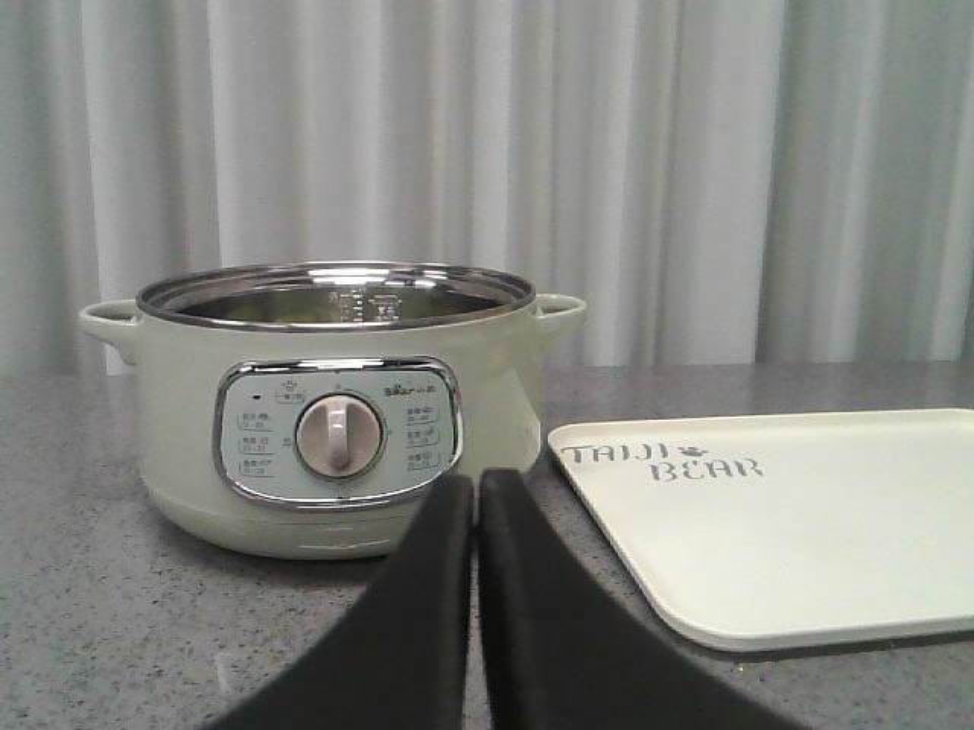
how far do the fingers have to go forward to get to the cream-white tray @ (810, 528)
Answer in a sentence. Along where the gripper points, the separation between its tips and the cream-white tray @ (810, 528) is 26.1 cm.
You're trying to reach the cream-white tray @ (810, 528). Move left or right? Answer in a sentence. Aligning the TCP with the cream-white tray @ (810, 528) requires a shift to the right.
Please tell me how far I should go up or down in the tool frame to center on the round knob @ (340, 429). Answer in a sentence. The TCP, moving up or down in gripper coordinates to center on the round knob @ (340, 429), needs to go 9.4 cm down.
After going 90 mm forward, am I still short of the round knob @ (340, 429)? Yes
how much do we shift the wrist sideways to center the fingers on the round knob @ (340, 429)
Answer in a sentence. Centering the tool tip on the round knob @ (340, 429) calls for a sideways translation of 5.5 cm left.
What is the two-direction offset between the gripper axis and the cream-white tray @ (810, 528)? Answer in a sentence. The in-plane displacement from the gripper axis to the cream-white tray @ (810, 528) amounts to 20.1 cm right and 19.3 cm down.
